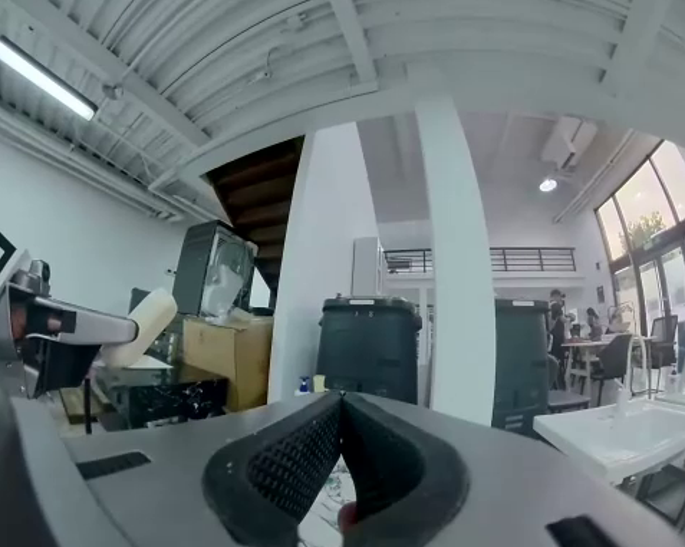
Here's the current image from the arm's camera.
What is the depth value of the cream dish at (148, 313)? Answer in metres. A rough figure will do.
About 0.19 metres.
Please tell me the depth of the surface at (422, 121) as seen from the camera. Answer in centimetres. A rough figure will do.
About 100 centimetres from the camera.
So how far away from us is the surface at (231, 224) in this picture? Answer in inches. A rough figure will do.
That's 109 inches.
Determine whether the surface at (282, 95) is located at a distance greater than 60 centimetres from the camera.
yes
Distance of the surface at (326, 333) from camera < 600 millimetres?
no
